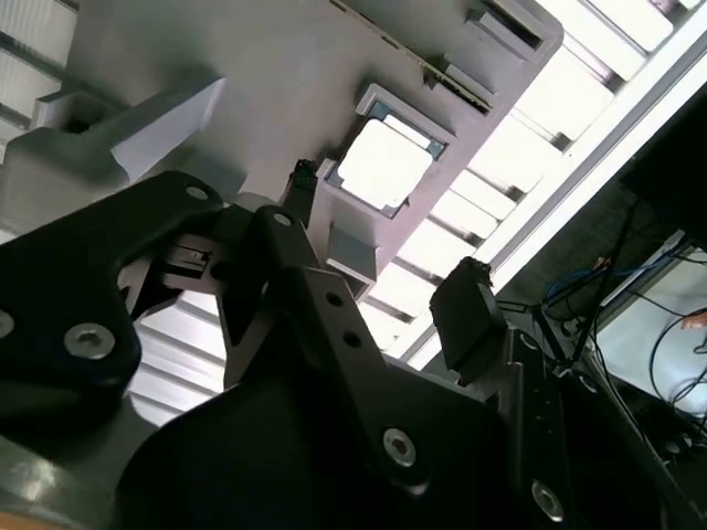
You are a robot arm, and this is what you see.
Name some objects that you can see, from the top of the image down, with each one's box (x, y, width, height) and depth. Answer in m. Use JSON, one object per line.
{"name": "white square part", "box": [338, 119, 95, 91], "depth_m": 0.246}
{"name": "black cable", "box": [669, 367, 38, 40], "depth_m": 1.364}

